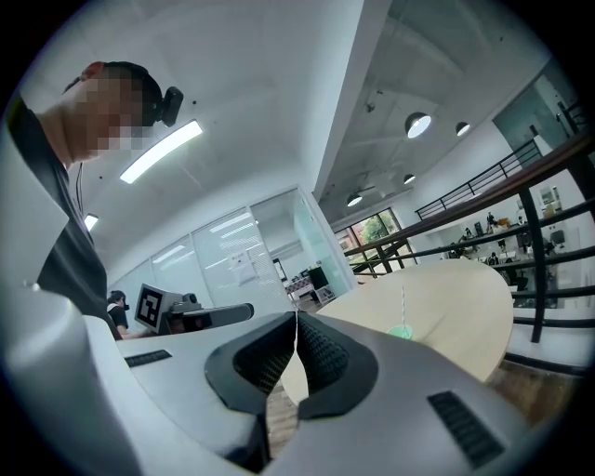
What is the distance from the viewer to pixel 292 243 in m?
4.539

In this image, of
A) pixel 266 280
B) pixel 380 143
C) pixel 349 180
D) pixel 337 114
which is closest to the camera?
pixel 337 114

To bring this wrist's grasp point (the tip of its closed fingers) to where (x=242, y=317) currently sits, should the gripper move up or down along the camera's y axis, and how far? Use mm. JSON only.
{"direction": "down", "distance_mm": 79}

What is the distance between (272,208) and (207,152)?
159.2 cm

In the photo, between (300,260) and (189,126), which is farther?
(300,260)

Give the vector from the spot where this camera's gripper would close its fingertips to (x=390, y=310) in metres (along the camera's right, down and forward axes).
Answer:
(0.399, 0.254, 0.395)

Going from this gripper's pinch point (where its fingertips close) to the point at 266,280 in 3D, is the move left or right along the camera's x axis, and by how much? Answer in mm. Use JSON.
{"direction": "left", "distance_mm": 453}

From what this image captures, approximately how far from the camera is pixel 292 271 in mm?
4822

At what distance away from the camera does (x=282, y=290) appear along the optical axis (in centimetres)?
192.0

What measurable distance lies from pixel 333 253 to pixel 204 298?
2.076m

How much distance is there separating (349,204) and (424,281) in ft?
12.452

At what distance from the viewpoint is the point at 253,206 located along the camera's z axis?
2190 mm

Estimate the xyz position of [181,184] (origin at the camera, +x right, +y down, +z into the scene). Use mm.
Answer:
(-2286, -1074, 2179)

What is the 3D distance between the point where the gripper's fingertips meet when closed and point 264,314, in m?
2.067

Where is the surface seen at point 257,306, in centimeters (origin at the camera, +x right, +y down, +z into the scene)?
(-57.9, 95.8, 185.5)

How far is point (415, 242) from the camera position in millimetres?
5395

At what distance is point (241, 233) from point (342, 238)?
14.382 feet

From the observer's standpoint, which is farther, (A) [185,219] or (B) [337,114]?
(A) [185,219]

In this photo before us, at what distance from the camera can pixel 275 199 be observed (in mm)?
2289

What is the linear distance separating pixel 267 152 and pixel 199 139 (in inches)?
47.84

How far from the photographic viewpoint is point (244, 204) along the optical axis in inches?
84.30

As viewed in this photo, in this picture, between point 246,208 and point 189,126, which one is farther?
point 246,208

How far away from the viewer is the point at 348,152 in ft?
11.497

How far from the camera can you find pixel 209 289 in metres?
1.851

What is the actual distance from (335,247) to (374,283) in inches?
45.43

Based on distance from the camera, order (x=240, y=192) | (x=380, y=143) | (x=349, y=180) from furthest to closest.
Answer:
(x=349, y=180) → (x=380, y=143) → (x=240, y=192)

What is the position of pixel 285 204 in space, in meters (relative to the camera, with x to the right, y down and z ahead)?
(-0.234, -0.653, 2.544)
